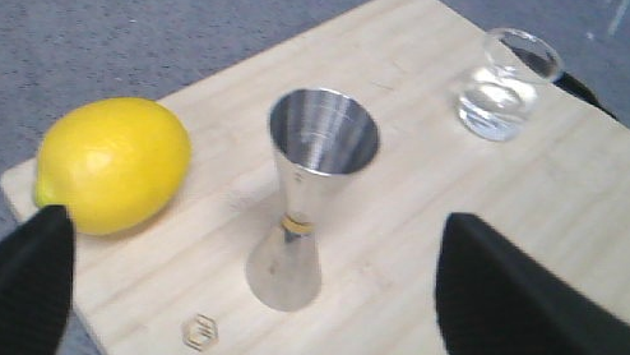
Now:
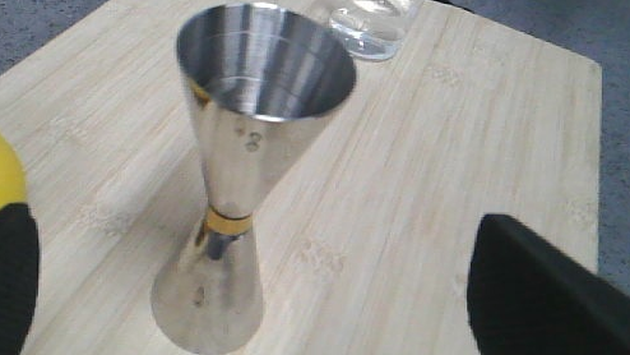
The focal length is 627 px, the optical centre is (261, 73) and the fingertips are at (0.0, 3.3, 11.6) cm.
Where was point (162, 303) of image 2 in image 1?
[252, 263]
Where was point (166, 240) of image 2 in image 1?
[268, 225]
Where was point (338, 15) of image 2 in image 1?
[468, 94]
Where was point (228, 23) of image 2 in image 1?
[309, 100]
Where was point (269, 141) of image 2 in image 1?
[308, 181]
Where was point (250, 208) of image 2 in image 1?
[311, 220]
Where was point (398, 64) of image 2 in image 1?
[512, 148]
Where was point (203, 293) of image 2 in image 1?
[275, 266]
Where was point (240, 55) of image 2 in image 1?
[316, 120]
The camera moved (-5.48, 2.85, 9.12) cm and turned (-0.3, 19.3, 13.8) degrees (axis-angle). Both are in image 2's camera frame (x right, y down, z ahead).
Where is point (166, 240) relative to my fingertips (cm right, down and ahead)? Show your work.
In image 1: (268, 225)
Lens distortion: small
Corrected for the turn = (268, 225) rotated by (0.3, -19.3, -13.8) degrees = (90, 248)
Parallax in x = 90 - 166 = -76 px
Pixels from centre = 90 - 261 = -171 px
Depth = (focal length * move right - pixels from centre * move ahead) / parallax = (627 * (-5.48) - (-171) * 9.12) / (-76) = (-3435.96 - (-1559.52)) / (-76) = -1876.44 / (-76) = 24.7 cm
Right of the camera = (x - centre x) * depth / focal length = (166 - 261) * 24.7 / 627 = -3.7 cm
Down from the camera = (y - centre y) * depth / focal length = (240 - 73) * 24.7 / 627 = 6.6 cm
From the fingertips = (right, down, depth) - fingertips = (-3.7, 6.6, 24.7) - (0.0, 3.3, 11.6) = (-3.7, 3.3, 13.1) cm
Would the fingertips close on that exact spot? no
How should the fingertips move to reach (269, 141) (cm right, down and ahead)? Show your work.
In image 1: (308, 181)
Lens distortion: small
Corrected for the turn = (308, 181) rotated by (0.3, -19.3, -13.8) degrees = (120, 192)
Parallax in x = 120 - 269 = -149 px
Pixels from centre = 120 - 261 = -141 px
Depth = (focal length * move right - pixels from centre * move ahead) / parallax = (627 * (-5.48) - (-141) * 9.12) / (-149) = (-3435.96 - (-1285.92)) / (-149) = -2150.04 / (-149) = 14.4 cm
Right of the camera = (x - centre x) * depth / focal length = (269 - 261) * 14.4 / 627 = 0.2 cm
Down from the camera = (y - centre y) * depth / focal length = (141 - 73) * 14.4 / 627 = 1.6 cm
From the fingertips = (right, down, depth) - fingertips = (0.2, 1.6, 14.4) - (0.0, 3.3, 11.6) = (0.2, -1.7, 2.8) cm
Would the fingertips close on that exact spot? no
